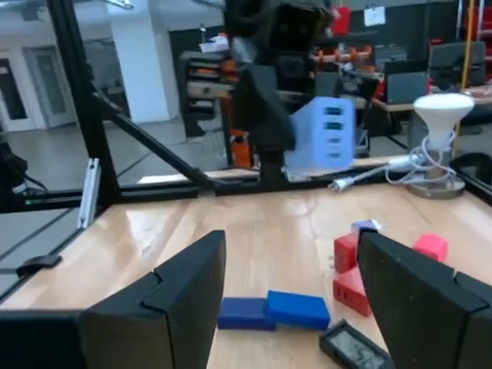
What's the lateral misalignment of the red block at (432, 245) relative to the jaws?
right 19.8 cm
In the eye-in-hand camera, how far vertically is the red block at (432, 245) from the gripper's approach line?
down 14.9 cm
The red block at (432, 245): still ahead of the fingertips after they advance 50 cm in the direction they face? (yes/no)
no
